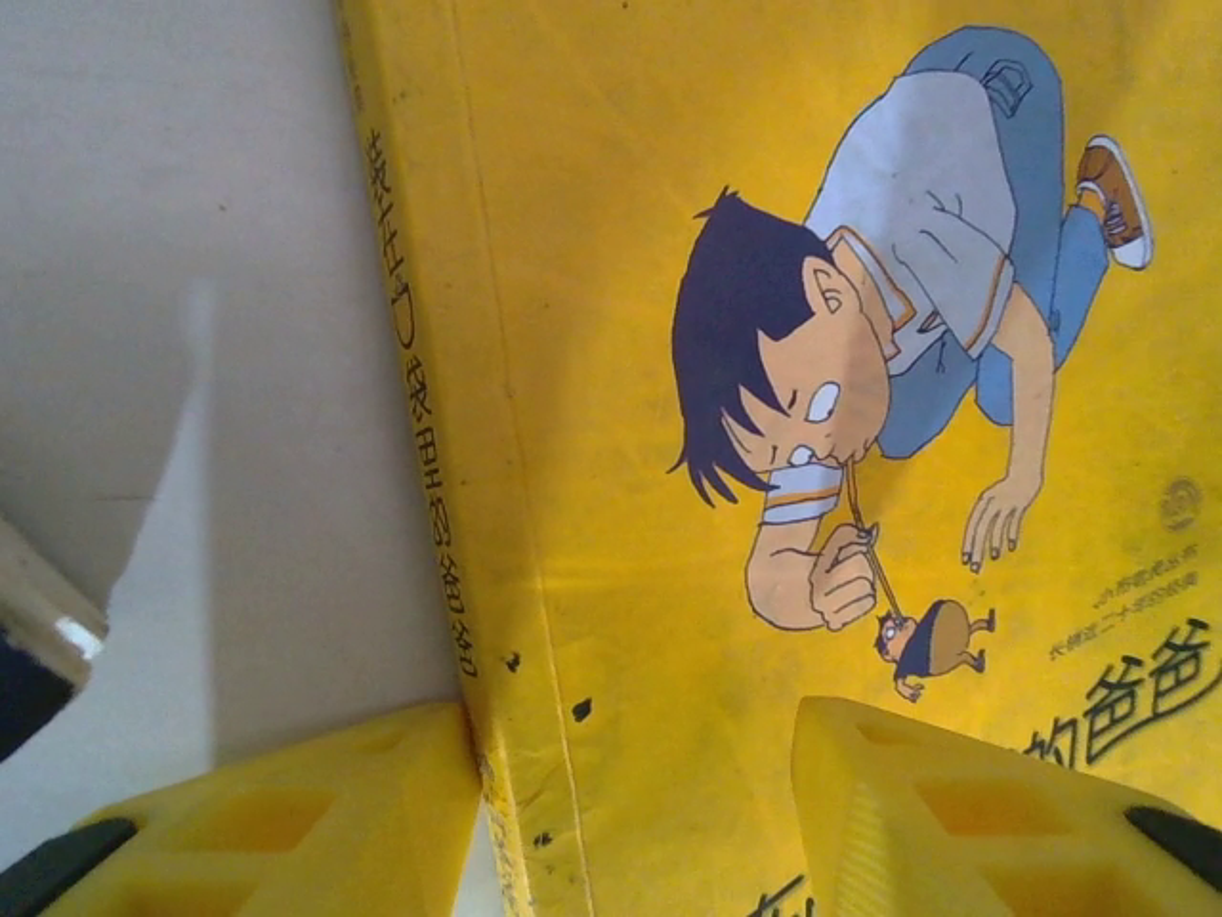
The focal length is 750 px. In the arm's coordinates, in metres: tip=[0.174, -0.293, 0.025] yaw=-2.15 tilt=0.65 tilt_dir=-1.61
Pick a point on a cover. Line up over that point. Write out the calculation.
Cover: at (764, 249)
Spot straight below the gripper: (624, 737)
Error right in the picture ~ 0.018 m
Error up in the picture ~ 0.060 m
Picture right, in the arm's axes = (cos(yaw), sin(yaw)) = (cos(-2.15), sin(-2.15)) = (-0.547, -0.837)
Picture up, in the arm's axes = (-sin(yaw), cos(yaw)) = (0.837, -0.547)
Move = error right * picture right + error up * picture up = 0.018 * (-0.547, -0.837) + 0.060 * (0.837, -0.547) = (0.040, -0.048) m
Target = tip + move = (0.174, -0.293) + (0.040, -0.048) = (0.214, -0.341) m
Distance to move = sqrt(0.040**2 + (-0.048)**2) = 0.062 m
Already lined up (within 0.02 m)? 0.062 >= 0.02, so no
